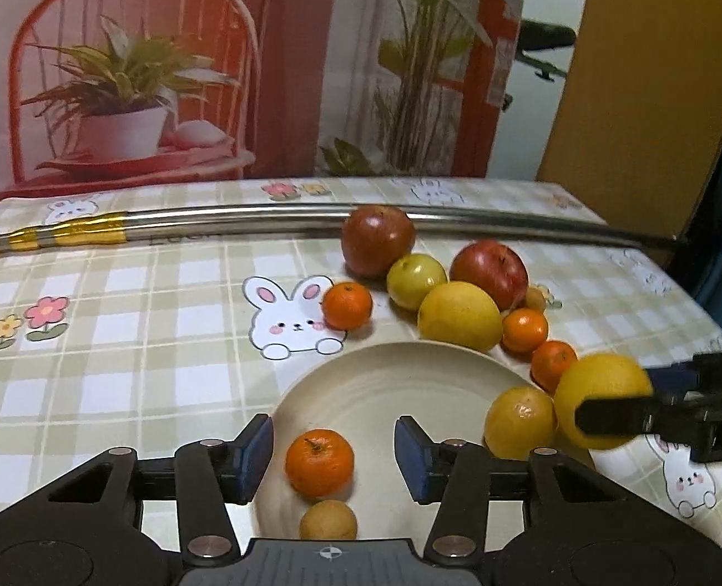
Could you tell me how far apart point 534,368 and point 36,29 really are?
75.9 centimeters
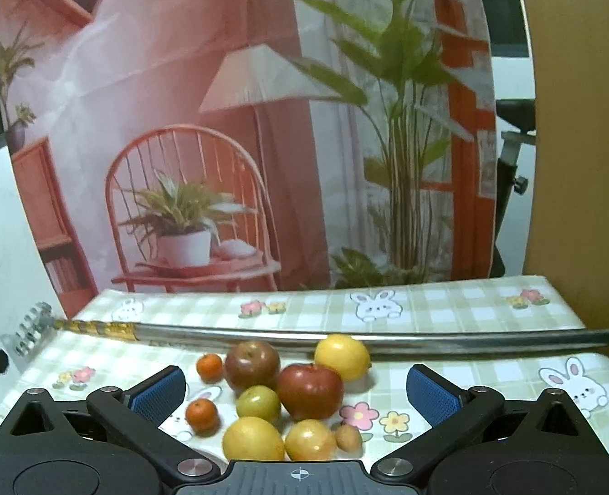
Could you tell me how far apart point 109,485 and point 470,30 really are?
78.9 centimeters
